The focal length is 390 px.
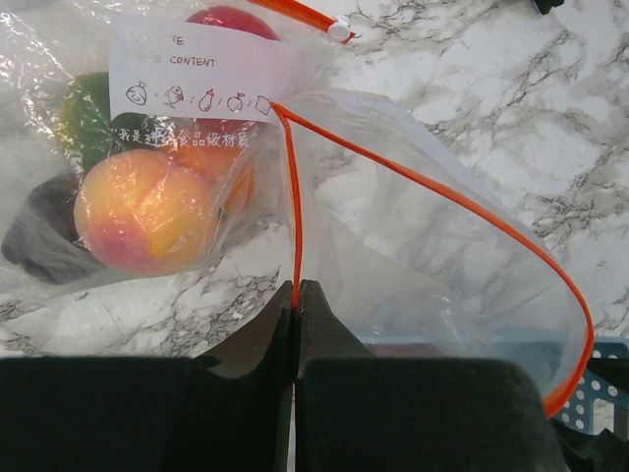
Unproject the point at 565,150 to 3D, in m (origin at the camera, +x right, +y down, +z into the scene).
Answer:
(0.284, -0.103, 0.437)

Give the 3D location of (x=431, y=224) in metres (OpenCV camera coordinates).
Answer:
(0.120, -0.017, 0.405)

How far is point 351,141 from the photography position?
37.7 cm

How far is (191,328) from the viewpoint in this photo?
13.21 inches

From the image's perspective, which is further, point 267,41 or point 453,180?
point 453,180

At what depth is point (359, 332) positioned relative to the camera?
1.204 feet

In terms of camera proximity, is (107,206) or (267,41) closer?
(107,206)

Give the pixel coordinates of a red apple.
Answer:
[231,19]

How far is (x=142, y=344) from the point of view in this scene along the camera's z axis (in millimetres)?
326

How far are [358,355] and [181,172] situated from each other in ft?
0.561

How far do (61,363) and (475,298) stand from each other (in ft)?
1.383

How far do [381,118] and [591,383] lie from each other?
0.333 meters

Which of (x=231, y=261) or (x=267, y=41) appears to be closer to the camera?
(x=267, y=41)

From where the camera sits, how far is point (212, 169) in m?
0.223

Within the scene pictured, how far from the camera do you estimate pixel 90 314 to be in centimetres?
31.7

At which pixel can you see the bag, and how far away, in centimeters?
(432, 225), 40.5 centimeters

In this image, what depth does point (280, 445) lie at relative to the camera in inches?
2.98

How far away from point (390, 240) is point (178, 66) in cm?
25.6

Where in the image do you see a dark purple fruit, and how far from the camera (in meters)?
[39, 236], 0.200 meters

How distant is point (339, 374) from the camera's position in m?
0.032
